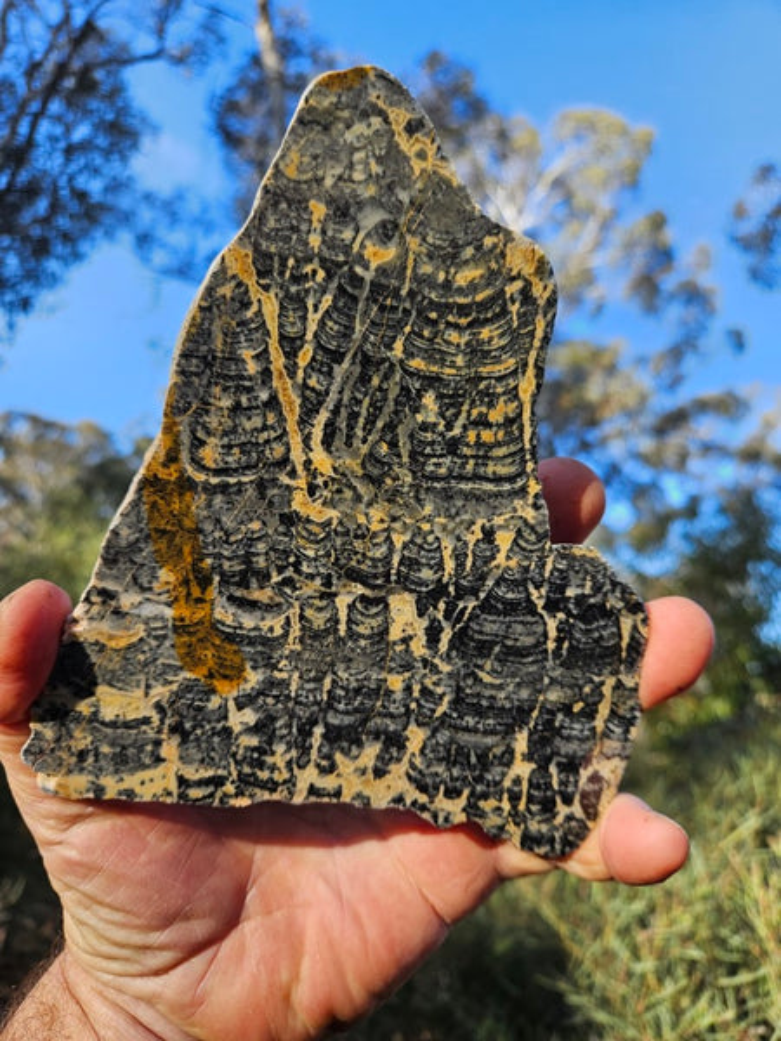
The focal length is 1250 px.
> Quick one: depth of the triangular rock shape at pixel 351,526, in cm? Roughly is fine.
25 cm.
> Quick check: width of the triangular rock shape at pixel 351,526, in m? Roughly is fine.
0.10 m.
